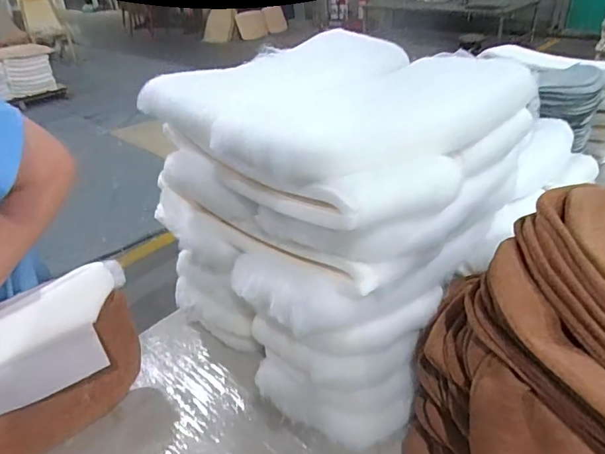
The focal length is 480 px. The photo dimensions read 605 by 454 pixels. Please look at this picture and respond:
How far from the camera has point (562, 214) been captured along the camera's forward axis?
0.56m

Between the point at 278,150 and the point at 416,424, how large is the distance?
0.45m

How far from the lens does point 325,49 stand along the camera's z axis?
848 millimetres

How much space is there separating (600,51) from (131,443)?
2479mm

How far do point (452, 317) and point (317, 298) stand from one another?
7.82 inches

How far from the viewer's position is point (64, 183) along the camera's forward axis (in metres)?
0.66

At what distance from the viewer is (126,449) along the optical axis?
733 millimetres

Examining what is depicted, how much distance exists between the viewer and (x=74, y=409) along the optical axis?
0.73 m

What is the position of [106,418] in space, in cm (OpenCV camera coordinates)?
(-31.7, 30.9, 77.9)

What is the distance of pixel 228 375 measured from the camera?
0.85 meters

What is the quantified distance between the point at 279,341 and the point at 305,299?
0.13 m

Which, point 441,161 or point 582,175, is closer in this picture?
point 441,161

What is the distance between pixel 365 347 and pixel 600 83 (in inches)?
39.77

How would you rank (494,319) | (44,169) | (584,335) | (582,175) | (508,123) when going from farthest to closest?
(582,175) → (508,123) → (44,169) → (494,319) → (584,335)

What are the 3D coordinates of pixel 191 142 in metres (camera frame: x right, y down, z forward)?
(-0.162, -0.124, 0.708)

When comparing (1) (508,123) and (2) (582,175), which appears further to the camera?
(2) (582,175)

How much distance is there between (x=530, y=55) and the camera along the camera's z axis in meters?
1.46

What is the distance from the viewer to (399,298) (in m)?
0.62

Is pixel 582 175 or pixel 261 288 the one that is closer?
pixel 261 288

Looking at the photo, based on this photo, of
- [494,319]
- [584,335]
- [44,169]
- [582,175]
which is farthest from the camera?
[582,175]

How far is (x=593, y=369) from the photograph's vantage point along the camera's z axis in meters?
0.48

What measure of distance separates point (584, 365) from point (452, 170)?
0.25 metres

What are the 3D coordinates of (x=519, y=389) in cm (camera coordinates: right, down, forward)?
(23.0, 17.2, 51.2)
